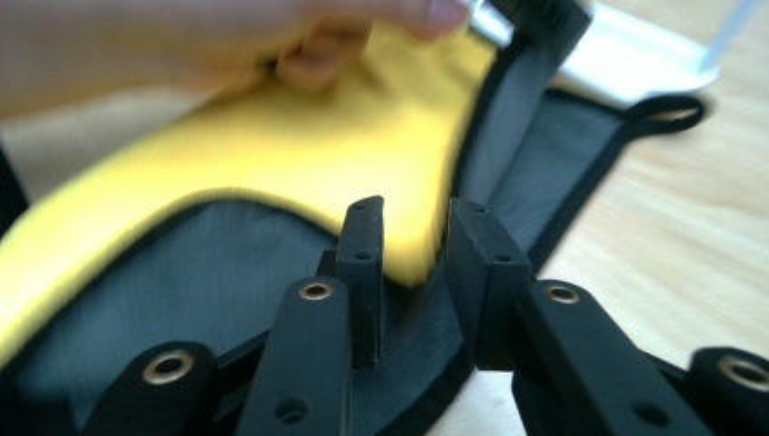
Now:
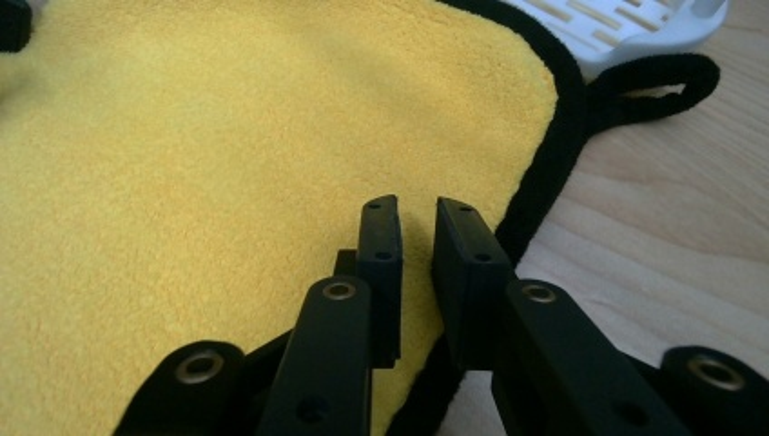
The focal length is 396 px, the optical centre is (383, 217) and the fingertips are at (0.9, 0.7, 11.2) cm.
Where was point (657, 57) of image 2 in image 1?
[669, 96]
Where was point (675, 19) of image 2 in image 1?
[682, 74]
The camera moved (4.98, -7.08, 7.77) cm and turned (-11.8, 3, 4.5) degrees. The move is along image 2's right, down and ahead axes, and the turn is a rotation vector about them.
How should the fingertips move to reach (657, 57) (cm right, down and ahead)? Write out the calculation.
In image 1: (669, 96)
Lens distortion: small
With the camera's turn undone = (669, 96) rotated by (11.8, -3, -4.5) degrees = (650, -18)
Disparity in y = -18 - 57 = -75 px
Pixels from centre = -18 - 217 = -235 px
Depth = (focal length * move down - pixels from centre * move ahead) / disparity = (396 * (-7.08) - (-235) * 7.77) / (-75) = (-2803.68 - (-1825.95)) / (-75) = -977.73 / (-75) = 13.0 cm
Right of the camera = (x - centre x) * depth / focal length = (657 - 383) * 13.0 / 396 = 9.0 cm
Down from the camera = (y - centre y) * depth / focal length = (57 - 217) * 13.0 / 396 = -5.3 cm
From the fingertips = (right, down, depth) - fingertips = (9.0, -5.3, 13.0) - (0.9, 0.7, 11.2) = (8.1, -6.0, 1.8) cm
Between the fingers? no
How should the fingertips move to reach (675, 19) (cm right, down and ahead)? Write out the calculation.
In image 1: (682, 74)
Lens distortion: small
With the camera's turn undone = (682, 74) rotated by (11.8, -3, -4.5) degrees = (665, -44)
Disparity in y = -44 - 19 = -63 px
Pixels from centre = -44 - 217 = -261 px
Depth = (focal length * move down - pixels from centre * move ahead) / disparity = (396 * (-7.08) - (-261) * 7.77) / (-63) = (-2803.68 - (-2027.97)) / (-63) = -775.71 / (-63) = 12.3 cm
Right of the camera = (x - centre x) * depth / focal length = (675 - 383) * 12.3 / 396 = 9.1 cm
Down from the camera = (y - centre y) * depth / focal length = (19 - 217) * 12.3 / 396 = -6.2 cm
From the fingertips = (right, down, depth) - fingertips = (9.1, -6.2, 12.3) - (0.9, 0.7, 11.2) = (8.2, -6.9, 1.1) cm
Between the fingers? no
